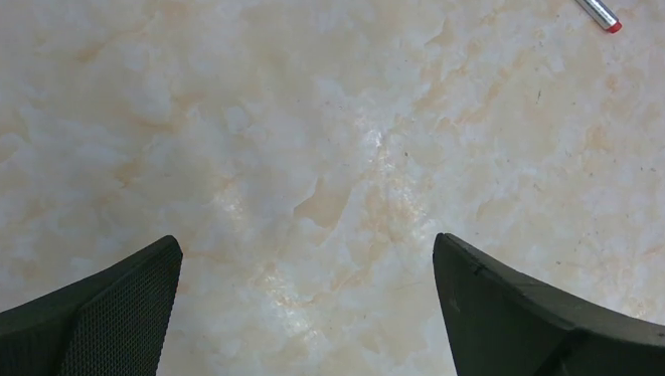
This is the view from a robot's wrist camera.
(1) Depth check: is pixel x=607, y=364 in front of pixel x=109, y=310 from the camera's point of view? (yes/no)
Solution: Yes.
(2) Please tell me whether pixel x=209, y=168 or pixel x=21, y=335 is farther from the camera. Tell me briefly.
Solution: Looks like pixel x=209, y=168.
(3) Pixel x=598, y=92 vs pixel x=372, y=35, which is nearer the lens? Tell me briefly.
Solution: Going with pixel x=372, y=35.
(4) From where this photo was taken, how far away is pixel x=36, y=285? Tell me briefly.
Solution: I'd say 237 mm.
